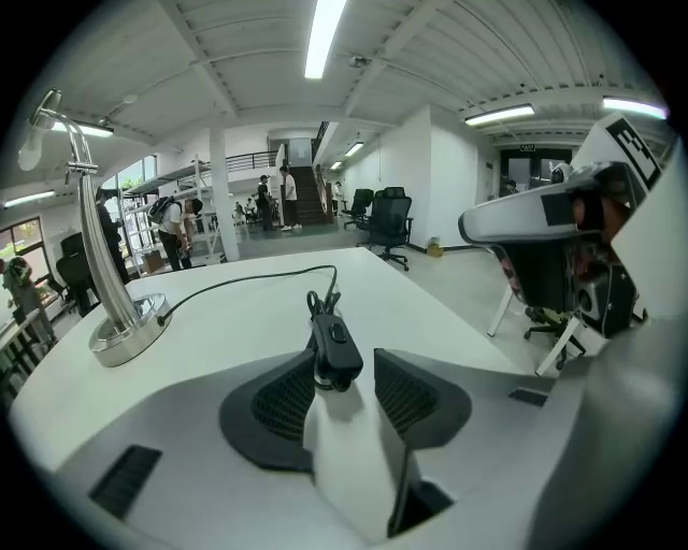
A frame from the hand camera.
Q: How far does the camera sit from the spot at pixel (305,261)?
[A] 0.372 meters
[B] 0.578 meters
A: [A]
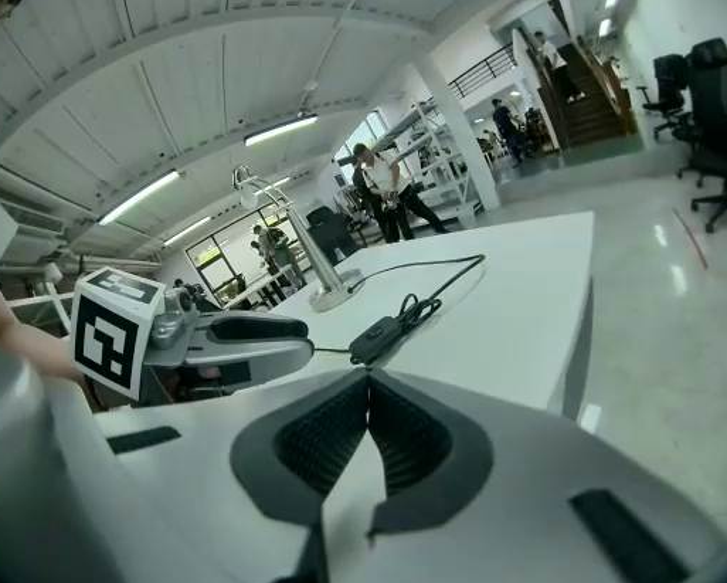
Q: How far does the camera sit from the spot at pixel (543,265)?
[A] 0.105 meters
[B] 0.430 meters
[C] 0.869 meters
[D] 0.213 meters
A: [D]
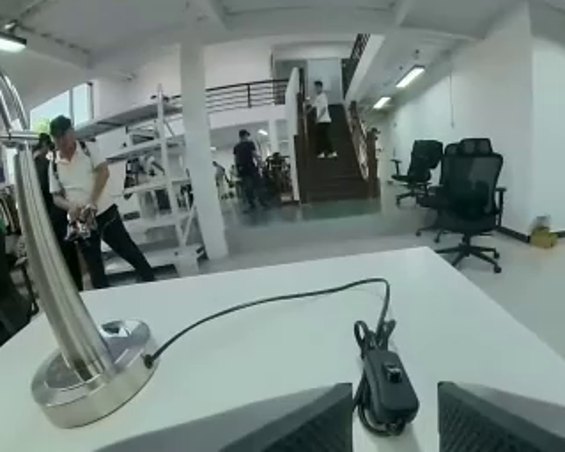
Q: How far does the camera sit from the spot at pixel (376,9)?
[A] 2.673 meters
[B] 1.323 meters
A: [A]
